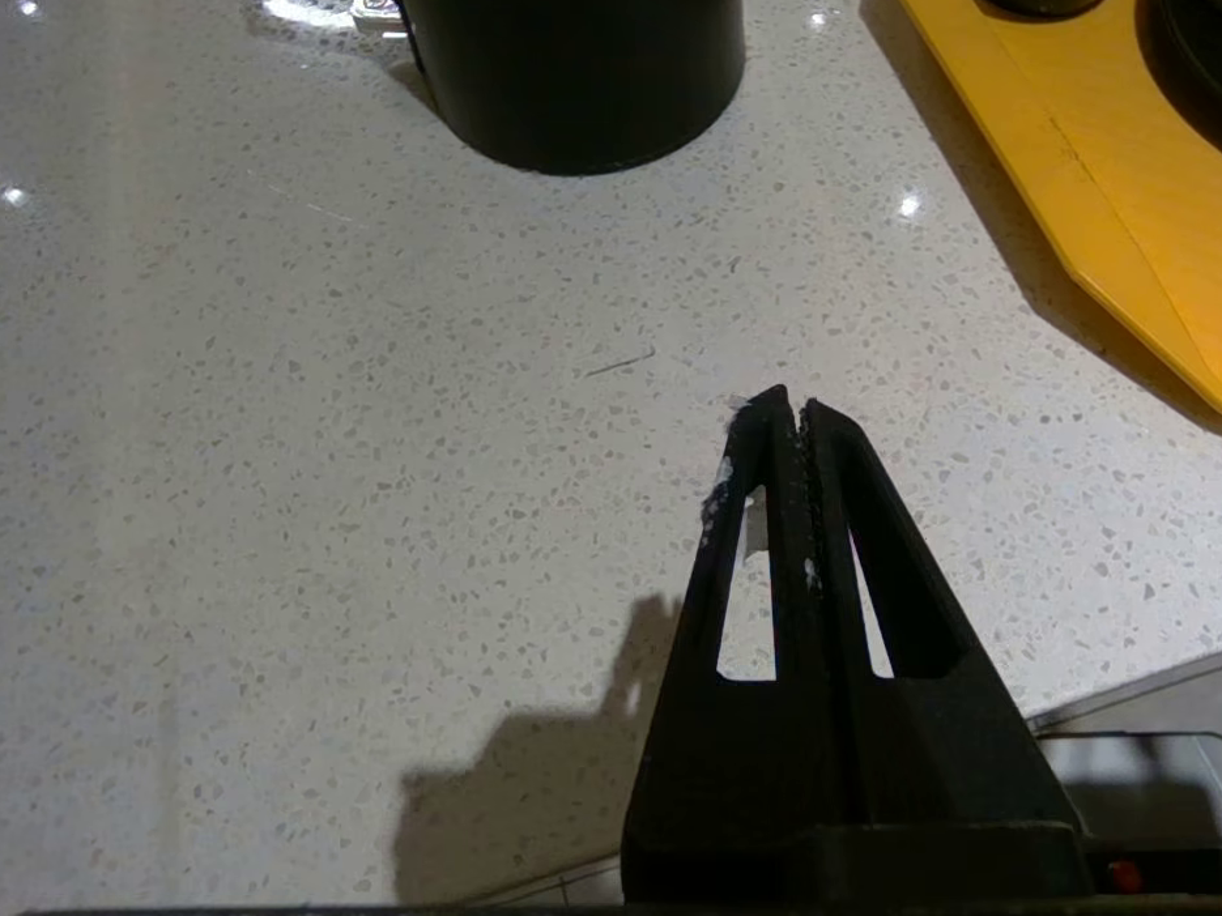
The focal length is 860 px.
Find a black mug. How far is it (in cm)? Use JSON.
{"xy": [579, 64], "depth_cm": 29.5}
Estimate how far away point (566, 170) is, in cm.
33.5
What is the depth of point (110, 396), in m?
0.299
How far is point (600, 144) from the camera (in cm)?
32.5
